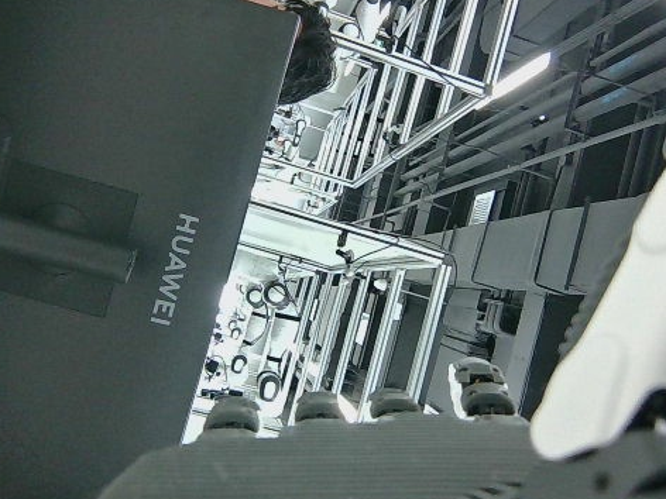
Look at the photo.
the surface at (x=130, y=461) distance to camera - 62.5 centimetres
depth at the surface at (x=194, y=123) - 61.7 centimetres
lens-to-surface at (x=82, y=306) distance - 61.0 centimetres
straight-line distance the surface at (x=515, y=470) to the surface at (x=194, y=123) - 56.5 centimetres
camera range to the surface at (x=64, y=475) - 62.3 centimetres
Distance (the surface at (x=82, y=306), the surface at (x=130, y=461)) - 15.5 centimetres
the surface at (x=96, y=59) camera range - 61.0 centimetres
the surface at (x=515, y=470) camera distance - 9.7 centimetres
